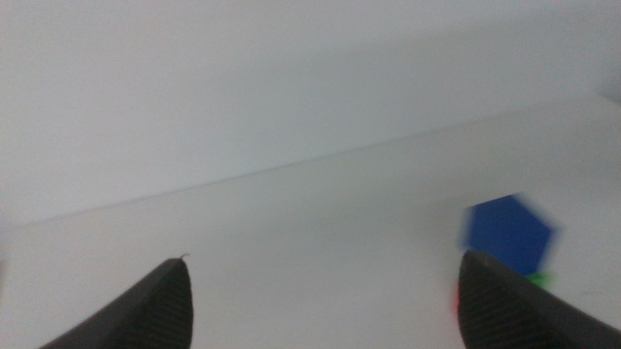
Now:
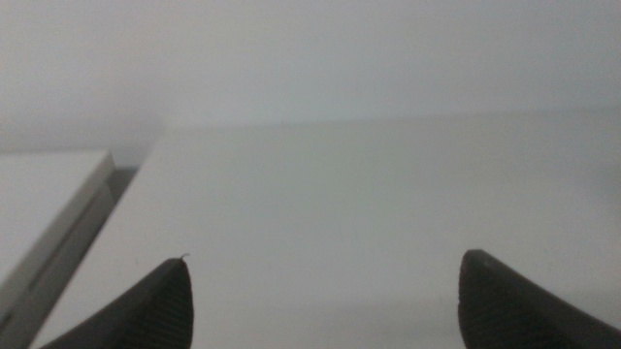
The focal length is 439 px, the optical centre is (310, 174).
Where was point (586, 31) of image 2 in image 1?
[408, 70]
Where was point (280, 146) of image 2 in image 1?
[147, 224]
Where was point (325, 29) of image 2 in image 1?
[169, 104]
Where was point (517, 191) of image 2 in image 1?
[363, 244]
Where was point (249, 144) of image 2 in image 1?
[113, 227]
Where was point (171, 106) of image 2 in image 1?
[15, 200]
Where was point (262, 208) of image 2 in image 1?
hidden
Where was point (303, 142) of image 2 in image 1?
[169, 213]
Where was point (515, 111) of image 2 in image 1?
[359, 140]
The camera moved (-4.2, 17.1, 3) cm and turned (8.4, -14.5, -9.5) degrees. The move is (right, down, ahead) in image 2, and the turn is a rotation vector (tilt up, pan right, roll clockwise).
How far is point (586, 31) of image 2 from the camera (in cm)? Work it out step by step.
Same point in image 1: (408, 70)
Lens distortion: small
Corrected for the turn = (408, 70) rotated by (-8.4, 14.5, 9.5) degrees = (543, 158)
Shift in y = 158 - 31 = 127 px
Pixels from centre = 158 - 174 = -16 px
Depth = (focal length * move down - pixels from centre * move ahead) / shift = (439 * 17.1 - (-16) * 3) / 127 = (7506.9 - (-48)) / 127 = 7554.9 / 127 = 59.5 cm
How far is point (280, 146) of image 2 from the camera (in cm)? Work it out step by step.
Same point in image 1: (147, 224)
Lens distortion: small
Corrected for the turn = (147, 224) rotated by (-8.4, 14.5, 9.5) degrees = (251, 268)
Shift in y = 268 - 146 = 122 px
Pixels from centre = 268 - 174 = 94 px
Depth = (focal length * move down - pixels from centre * move ahead) / shift = (439 * 17.1 - 94 * 3) / 122 = (7506.9 - 282) / 122 = 7224.9 / 122 = 59.2 cm
